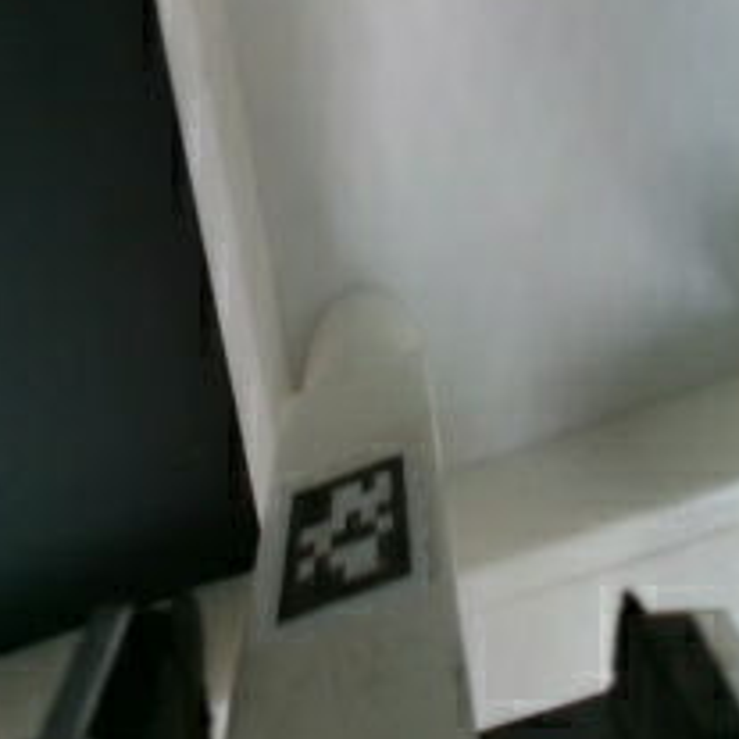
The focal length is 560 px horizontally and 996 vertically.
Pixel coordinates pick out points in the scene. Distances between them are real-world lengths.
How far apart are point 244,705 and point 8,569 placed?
12.2 centimetres

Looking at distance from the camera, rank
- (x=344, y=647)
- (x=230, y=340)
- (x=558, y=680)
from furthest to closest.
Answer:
(x=558, y=680), (x=230, y=340), (x=344, y=647)

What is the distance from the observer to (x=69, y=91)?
0.441 feet

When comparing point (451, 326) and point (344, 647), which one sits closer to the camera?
point (344, 647)

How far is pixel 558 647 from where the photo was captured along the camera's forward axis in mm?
138

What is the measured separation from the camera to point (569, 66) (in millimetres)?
131

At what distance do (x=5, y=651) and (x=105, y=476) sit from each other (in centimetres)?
4.9

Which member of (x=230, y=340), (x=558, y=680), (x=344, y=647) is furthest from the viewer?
(x=558, y=680)

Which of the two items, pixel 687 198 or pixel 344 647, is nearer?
pixel 344 647

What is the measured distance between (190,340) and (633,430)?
11.7 centimetres

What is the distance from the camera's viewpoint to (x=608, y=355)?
0.148 metres

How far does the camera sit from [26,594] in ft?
0.548

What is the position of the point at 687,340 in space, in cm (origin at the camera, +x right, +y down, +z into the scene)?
(8.3, -0.4, 14.7)

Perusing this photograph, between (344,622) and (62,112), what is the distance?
4.09 inches

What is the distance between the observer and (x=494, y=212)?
13.9 centimetres

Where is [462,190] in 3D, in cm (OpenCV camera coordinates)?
(2.3, -2.5, 13.8)

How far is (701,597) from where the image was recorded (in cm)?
13.6

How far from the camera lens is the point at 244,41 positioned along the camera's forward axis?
13.0 cm

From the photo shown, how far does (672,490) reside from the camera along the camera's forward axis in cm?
13.1

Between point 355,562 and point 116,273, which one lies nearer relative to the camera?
point 355,562

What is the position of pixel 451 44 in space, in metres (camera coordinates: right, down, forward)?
(0.019, -0.042, 0.130)

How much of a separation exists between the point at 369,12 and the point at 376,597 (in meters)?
0.079

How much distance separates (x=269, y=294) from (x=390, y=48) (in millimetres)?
44
